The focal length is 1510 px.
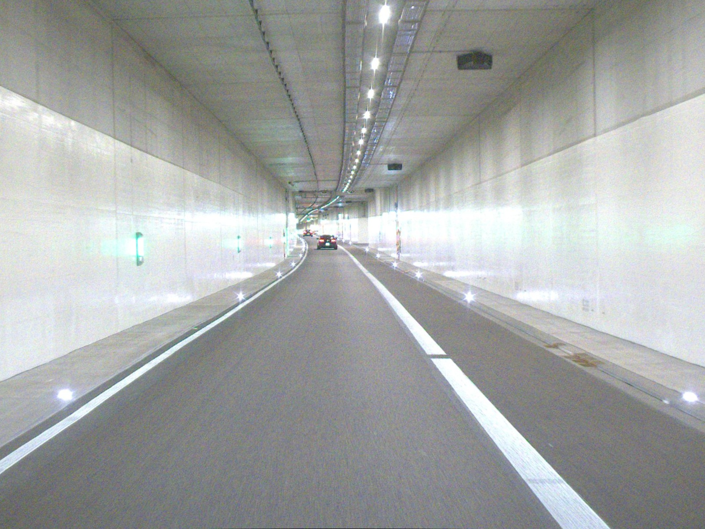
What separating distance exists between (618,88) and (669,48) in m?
3.70

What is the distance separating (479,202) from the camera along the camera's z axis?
4863cm

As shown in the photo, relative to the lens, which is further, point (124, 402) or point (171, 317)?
point (171, 317)

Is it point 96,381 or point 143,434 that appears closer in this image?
point 143,434

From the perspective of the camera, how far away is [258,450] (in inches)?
429

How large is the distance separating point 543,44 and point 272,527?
2048 centimetres

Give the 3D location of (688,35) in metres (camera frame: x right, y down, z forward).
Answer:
(3.97, -2.68, 17.88)

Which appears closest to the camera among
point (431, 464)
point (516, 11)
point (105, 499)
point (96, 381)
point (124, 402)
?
point (105, 499)

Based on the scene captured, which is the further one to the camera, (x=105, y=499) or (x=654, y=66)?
(x=654, y=66)

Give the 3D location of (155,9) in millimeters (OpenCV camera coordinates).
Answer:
(-2921, -3766, 22387)

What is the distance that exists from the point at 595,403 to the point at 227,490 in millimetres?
5961

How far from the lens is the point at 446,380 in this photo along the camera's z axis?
53.2 feet

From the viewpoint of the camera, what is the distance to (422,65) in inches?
1209

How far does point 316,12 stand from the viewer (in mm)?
23157

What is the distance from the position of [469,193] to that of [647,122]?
1268 inches

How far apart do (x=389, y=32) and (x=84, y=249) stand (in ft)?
26.8

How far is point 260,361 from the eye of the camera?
1883cm

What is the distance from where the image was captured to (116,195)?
22.2m

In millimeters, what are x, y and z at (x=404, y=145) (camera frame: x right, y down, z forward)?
(1994, -4514, 57863)

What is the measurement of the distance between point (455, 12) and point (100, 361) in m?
8.74

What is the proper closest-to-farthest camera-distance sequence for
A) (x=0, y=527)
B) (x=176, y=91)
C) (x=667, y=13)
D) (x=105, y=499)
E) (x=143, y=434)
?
1. (x=0, y=527)
2. (x=105, y=499)
3. (x=143, y=434)
4. (x=667, y=13)
5. (x=176, y=91)

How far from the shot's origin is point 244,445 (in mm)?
11168

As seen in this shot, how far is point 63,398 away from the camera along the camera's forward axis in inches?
548
